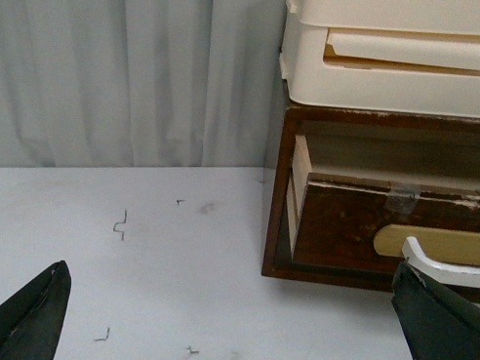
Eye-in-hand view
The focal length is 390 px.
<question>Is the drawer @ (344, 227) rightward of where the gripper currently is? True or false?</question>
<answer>True</answer>
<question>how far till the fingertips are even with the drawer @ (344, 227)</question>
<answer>Roughly 159 millimetres.</answer>
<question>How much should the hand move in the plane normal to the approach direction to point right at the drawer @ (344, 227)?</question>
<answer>109 millimetres to the right and 105 millimetres down.</answer>
